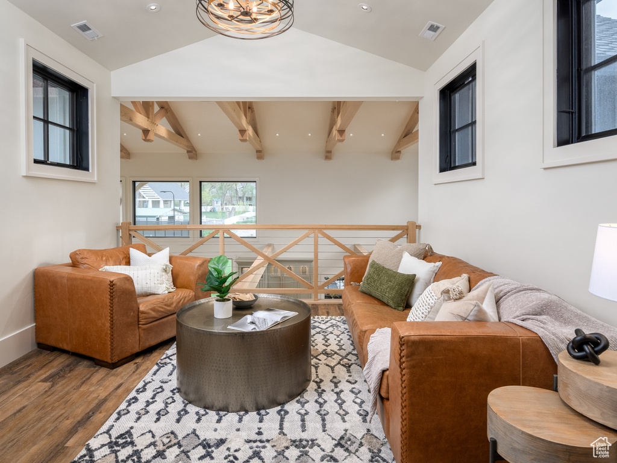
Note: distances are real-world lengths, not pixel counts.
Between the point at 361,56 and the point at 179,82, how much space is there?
2.00m

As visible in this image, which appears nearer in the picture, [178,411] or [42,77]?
[178,411]

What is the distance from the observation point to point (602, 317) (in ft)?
5.57

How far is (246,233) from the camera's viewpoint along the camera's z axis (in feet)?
26.1

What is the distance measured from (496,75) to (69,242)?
12.4ft

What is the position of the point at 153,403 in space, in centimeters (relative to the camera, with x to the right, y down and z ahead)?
(-87, 97, 207)

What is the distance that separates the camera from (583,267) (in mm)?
1808

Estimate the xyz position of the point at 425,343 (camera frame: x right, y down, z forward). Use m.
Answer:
(0.43, 0.41, 1.34)

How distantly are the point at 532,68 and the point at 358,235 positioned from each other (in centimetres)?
588

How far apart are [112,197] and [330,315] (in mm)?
2687

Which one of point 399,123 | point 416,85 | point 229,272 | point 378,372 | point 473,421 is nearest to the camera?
point 473,421

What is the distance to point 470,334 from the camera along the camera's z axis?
1.37 m

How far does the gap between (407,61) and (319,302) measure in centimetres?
285

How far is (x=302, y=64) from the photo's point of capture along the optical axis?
3975 millimetres

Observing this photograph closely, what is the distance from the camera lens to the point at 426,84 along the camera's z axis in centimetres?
399

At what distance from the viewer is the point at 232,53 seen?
13.0 feet

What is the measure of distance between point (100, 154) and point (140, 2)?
1.52 m

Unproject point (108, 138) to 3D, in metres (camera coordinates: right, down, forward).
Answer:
(-2.14, -0.99, 3.92)

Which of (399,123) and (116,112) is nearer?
(116,112)

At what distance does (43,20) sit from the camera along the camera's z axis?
2.95 meters

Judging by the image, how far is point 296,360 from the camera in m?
2.11

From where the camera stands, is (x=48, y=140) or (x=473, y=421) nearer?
(x=473, y=421)

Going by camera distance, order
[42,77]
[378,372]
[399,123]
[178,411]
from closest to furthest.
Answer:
1. [378,372]
2. [178,411]
3. [42,77]
4. [399,123]
